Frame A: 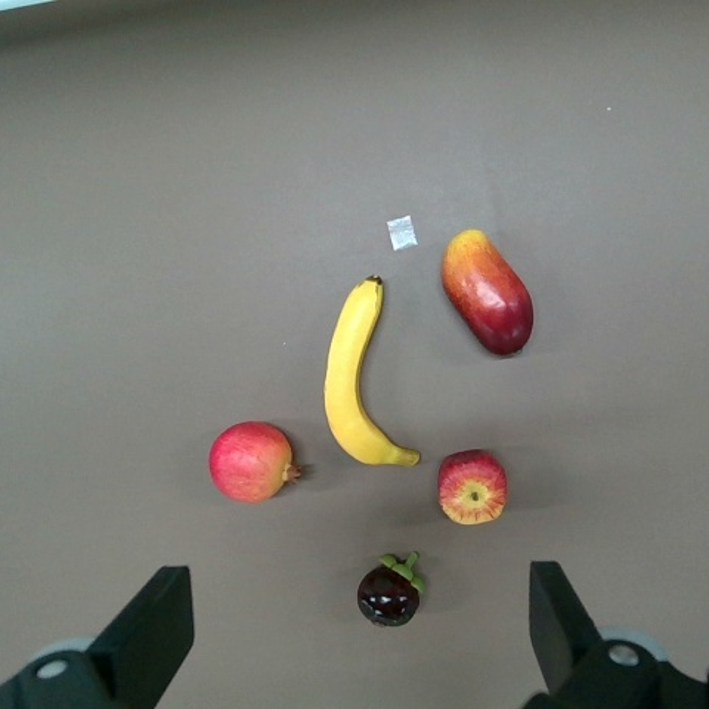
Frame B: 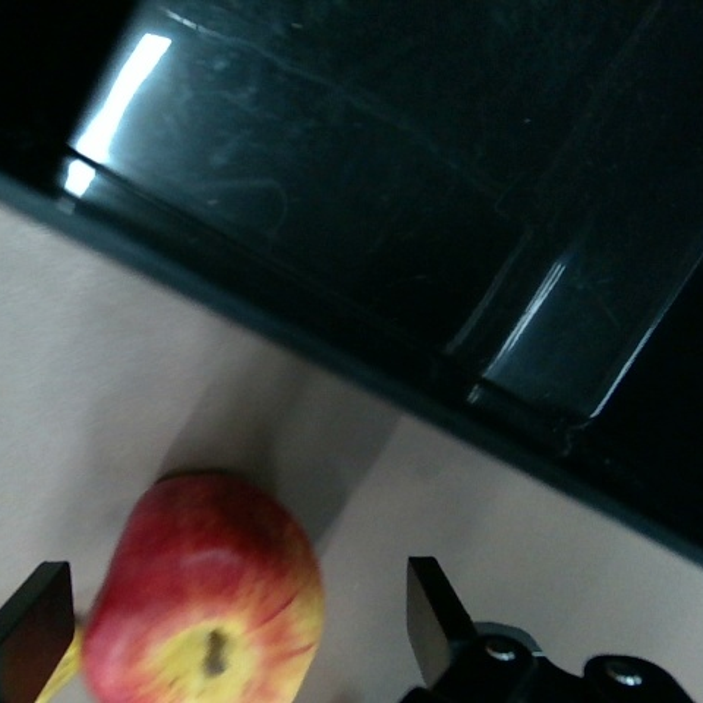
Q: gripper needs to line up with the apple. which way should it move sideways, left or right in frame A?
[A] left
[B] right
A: B
